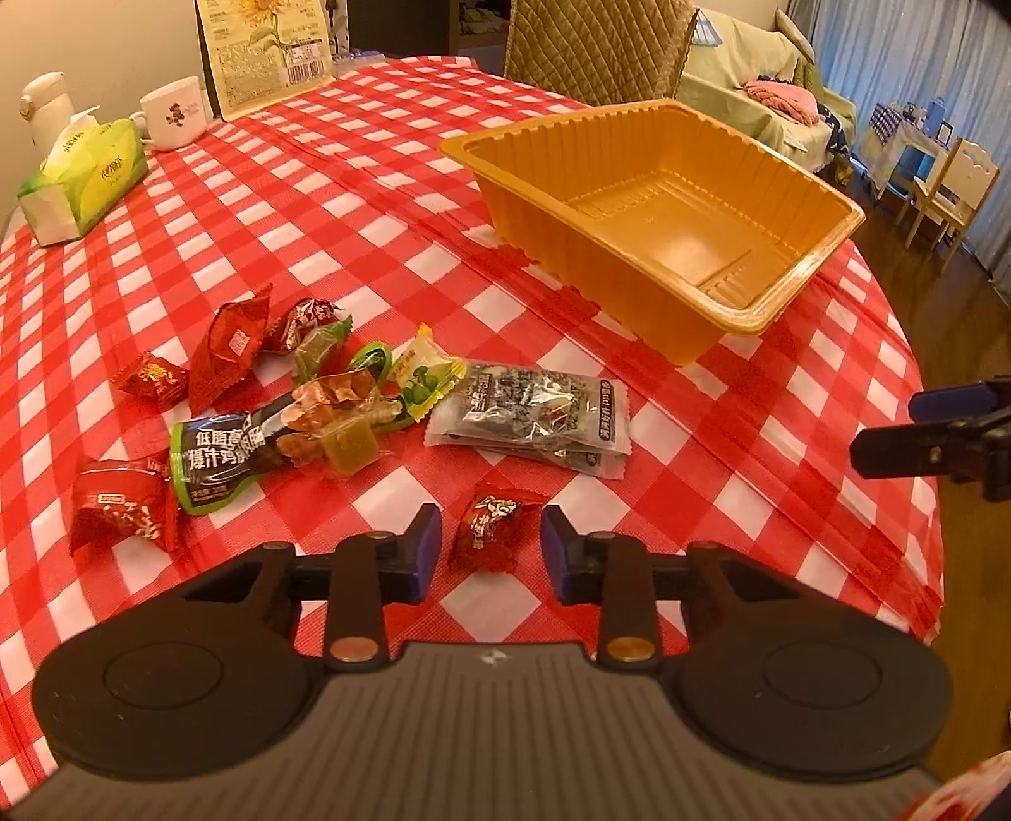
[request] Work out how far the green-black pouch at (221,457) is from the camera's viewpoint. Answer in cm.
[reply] 17.8
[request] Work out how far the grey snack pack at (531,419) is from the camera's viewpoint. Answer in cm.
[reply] 19.3
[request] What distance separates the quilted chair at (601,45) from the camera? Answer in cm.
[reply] 77.6
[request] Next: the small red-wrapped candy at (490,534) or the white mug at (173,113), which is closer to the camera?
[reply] small red-wrapped candy
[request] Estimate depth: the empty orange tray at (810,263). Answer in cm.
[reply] 21.2
